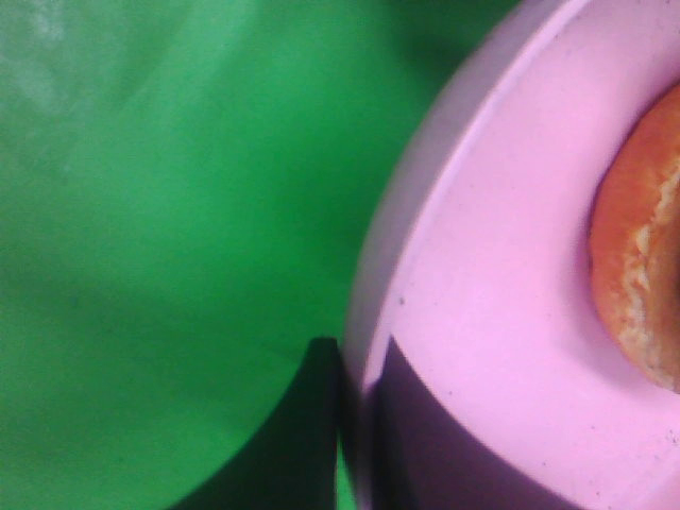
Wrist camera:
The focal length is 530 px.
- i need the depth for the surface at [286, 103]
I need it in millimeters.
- about 197 mm
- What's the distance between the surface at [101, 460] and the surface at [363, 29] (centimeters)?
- about 20 cm
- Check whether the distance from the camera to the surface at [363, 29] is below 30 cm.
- yes
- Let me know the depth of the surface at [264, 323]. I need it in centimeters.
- about 23 cm
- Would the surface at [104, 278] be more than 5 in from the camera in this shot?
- yes
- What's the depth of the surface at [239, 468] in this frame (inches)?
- about 3 in
